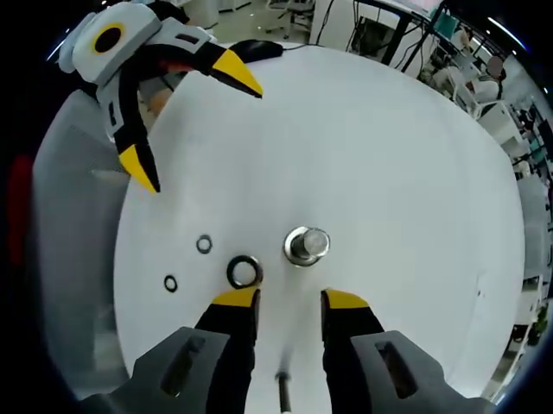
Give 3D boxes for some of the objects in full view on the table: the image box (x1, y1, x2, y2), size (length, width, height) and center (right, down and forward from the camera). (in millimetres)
- silver metal cylinder: [283, 227, 330, 267]; [35, 26, 66]; [19, 30, 139] mm

